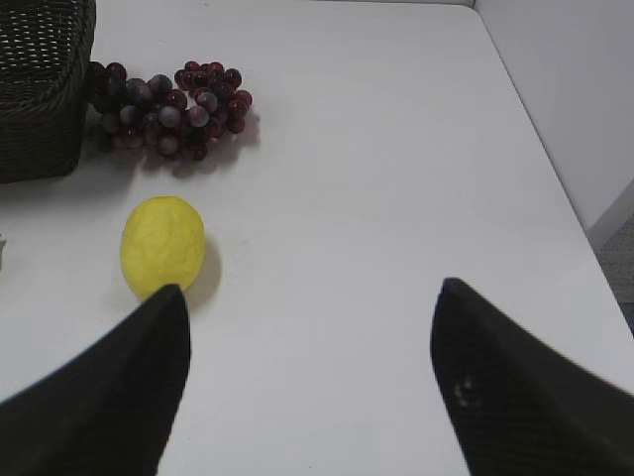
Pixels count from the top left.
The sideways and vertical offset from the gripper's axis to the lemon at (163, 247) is 10.4cm left and 8.9cm down.
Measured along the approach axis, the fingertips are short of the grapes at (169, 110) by 33.3cm.
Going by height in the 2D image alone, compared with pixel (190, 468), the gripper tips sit higher.
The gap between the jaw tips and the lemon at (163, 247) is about 25.3cm.
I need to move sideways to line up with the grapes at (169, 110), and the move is 12.0cm left.
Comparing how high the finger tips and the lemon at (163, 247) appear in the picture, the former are lower.
